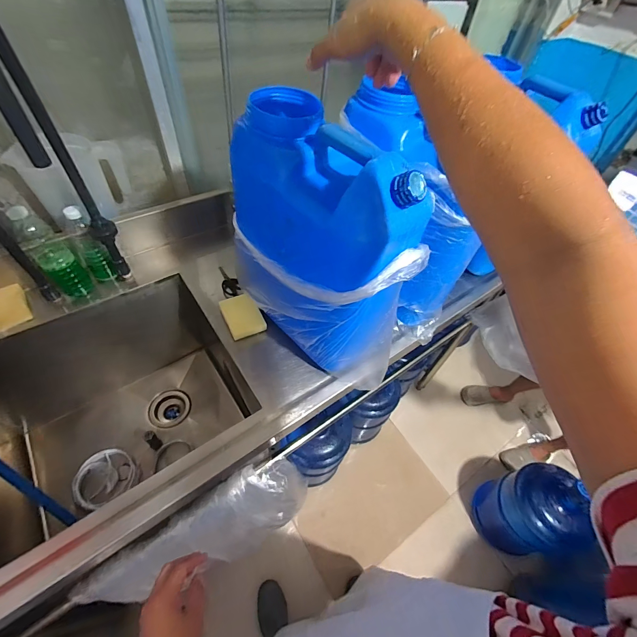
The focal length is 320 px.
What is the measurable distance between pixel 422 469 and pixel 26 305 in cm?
154.0

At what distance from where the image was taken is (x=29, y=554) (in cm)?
47.3

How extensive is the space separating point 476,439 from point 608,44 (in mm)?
1695

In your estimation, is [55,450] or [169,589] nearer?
[169,589]

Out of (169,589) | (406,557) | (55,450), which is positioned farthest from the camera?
(406,557)

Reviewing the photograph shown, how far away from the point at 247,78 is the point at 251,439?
1056 mm

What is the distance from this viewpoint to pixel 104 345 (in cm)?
101.6

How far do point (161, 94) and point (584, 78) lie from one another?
5.422 feet

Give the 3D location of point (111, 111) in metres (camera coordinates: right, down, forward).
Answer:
(-0.473, -0.473, 0.732)

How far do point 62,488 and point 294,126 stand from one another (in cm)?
102.6

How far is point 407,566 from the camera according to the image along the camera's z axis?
1.258 meters

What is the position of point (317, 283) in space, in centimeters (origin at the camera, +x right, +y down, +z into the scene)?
(-0.1, -5.4, 48.9)

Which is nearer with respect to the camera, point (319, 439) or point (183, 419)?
point (183, 419)

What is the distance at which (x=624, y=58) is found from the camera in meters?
1.216

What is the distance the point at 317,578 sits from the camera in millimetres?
1161

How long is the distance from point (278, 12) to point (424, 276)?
882 millimetres

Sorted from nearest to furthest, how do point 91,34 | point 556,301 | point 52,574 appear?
point 556,301, point 52,574, point 91,34

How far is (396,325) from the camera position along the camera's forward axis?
2.470 ft

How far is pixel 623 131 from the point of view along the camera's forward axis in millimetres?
1274

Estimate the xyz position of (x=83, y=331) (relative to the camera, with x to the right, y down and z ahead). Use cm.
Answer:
(-72.4, 4.1, 98.7)

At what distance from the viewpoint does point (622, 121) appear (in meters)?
1.255

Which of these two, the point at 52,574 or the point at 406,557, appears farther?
the point at 406,557

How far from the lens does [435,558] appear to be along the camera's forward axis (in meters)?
1.267
